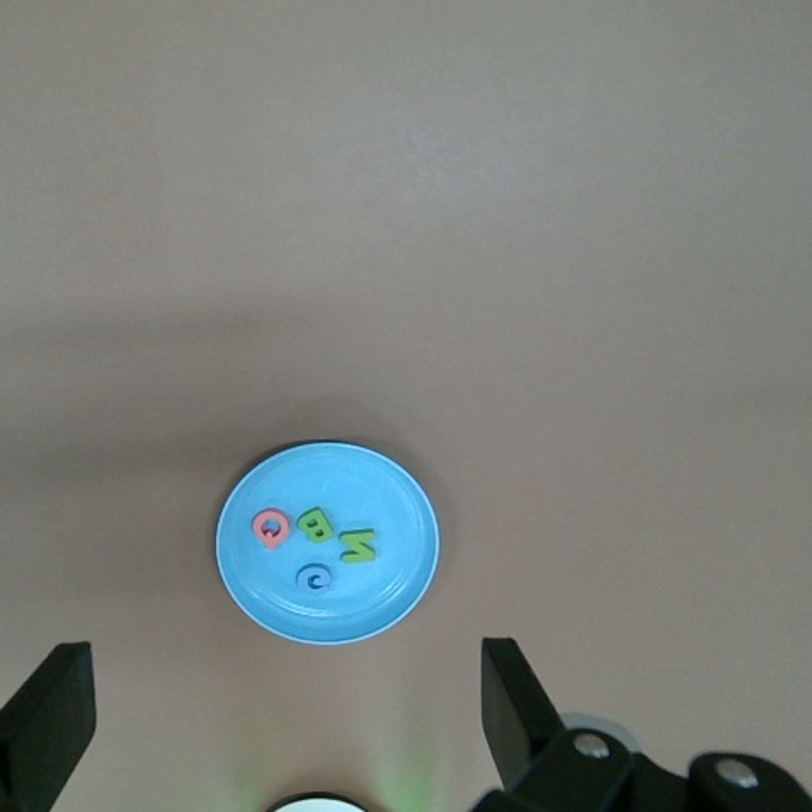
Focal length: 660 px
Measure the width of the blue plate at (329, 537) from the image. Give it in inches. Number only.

7.7

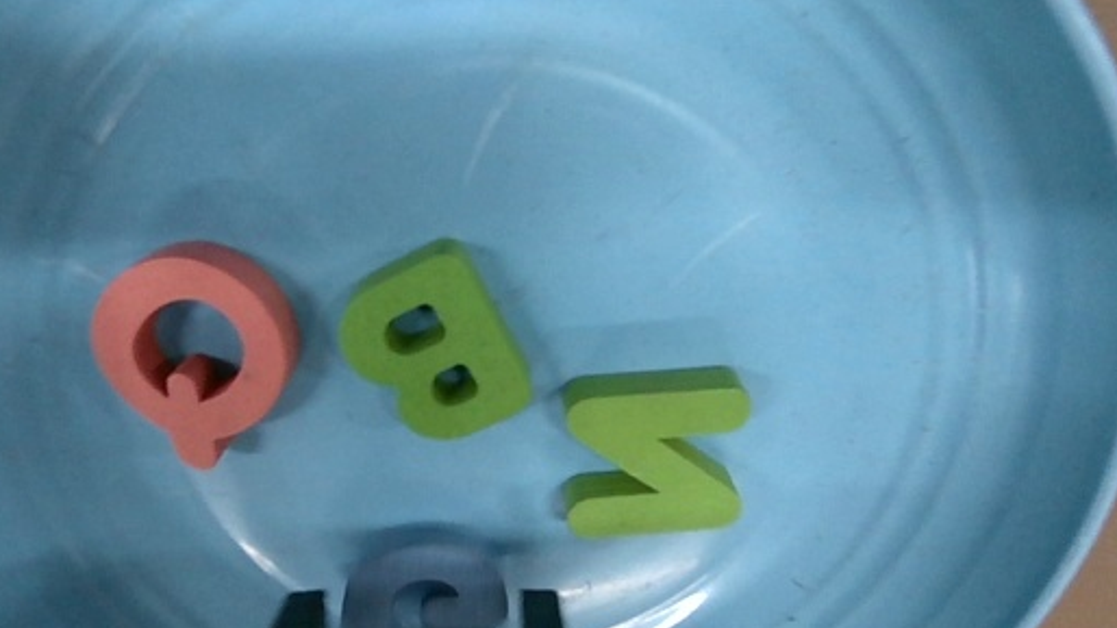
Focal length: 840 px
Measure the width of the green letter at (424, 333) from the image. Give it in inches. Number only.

0.9

